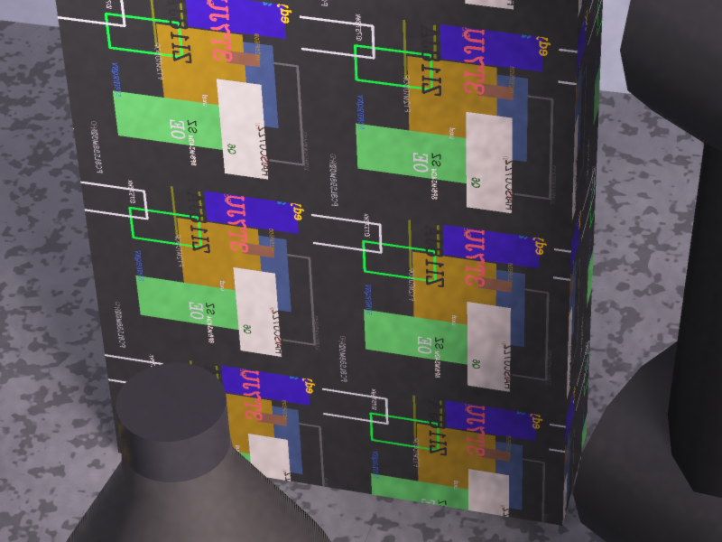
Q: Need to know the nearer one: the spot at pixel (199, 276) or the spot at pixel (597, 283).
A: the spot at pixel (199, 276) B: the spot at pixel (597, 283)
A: A
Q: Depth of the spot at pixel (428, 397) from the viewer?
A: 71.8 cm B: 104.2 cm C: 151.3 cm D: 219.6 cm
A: B
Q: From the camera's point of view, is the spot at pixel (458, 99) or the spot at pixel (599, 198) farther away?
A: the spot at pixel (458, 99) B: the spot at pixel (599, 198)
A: B
